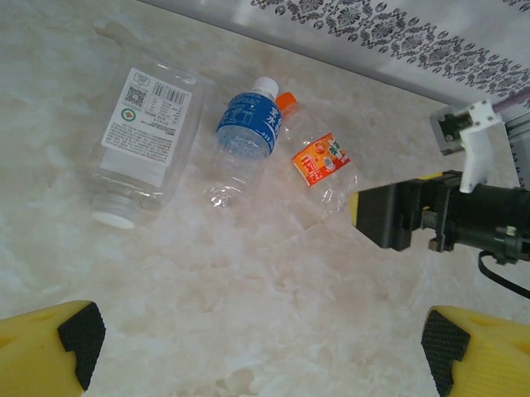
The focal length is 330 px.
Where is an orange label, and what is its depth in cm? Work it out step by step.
Location: (323, 157)
Edges: (301, 172), (340, 146)
Apparent span = sqrt((340 - 301)^2 + (172 - 146)^2) = 47 px
True span: about 5.4 cm
Depth = focal length * true span / apparent span = 330 * 5.4 / 47 = 37.9 cm
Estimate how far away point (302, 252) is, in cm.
38.7
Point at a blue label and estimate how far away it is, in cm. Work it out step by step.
Location: (251, 111)
Edges: (228, 108), (279, 130)
Apparent span = sqrt((279 - 228)^2 + (130 - 108)^2) = 56 px
True span: about 5.9 cm
Depth = focal length * true span / apparent span = 330 * 5.9 / 56 = 34.8 cm
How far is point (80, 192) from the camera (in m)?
0.305
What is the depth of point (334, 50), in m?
0.493
